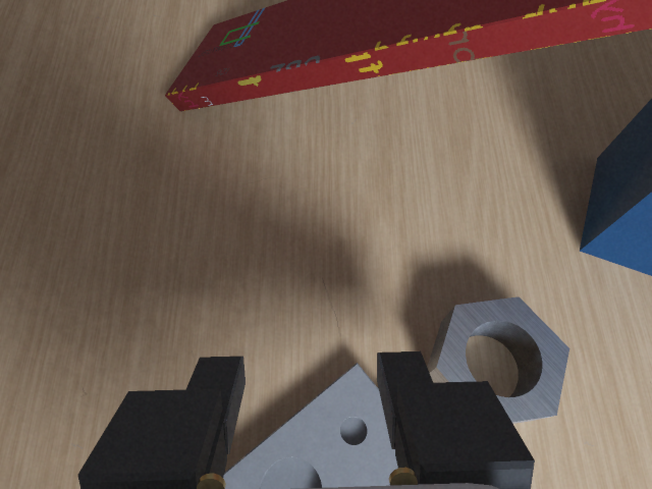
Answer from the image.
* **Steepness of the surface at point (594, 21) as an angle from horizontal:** 90 deg
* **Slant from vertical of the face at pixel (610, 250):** 0 deg
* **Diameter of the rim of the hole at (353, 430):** 1cm
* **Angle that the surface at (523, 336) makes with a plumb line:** 1 deg
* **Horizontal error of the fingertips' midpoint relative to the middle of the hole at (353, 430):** 2cm
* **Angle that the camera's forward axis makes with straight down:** 25 deg
